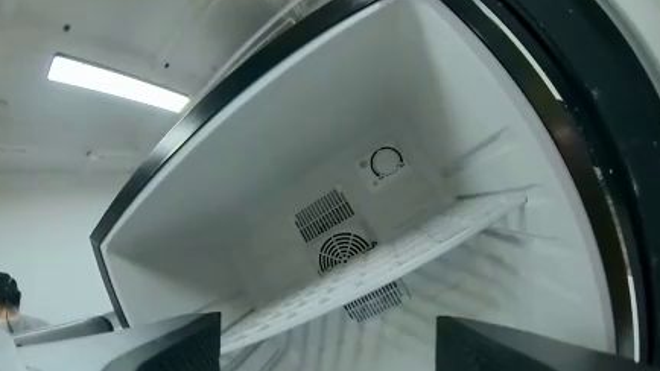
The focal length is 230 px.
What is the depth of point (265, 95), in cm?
14.6
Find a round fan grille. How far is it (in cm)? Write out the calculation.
Location: (341, 248)
Opposite edges: (320, 258), (362, 237)
Size in pixels = √((362 − 320)² + (258 − 237)²) = 47 px
Physical size ≈ 6.9 cm
Distance from the camera = focal length × physical size / size in pixels = 230 × 6.9 / 47 = 33.8 cm
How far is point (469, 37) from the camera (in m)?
0.105
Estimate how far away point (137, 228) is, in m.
0.195
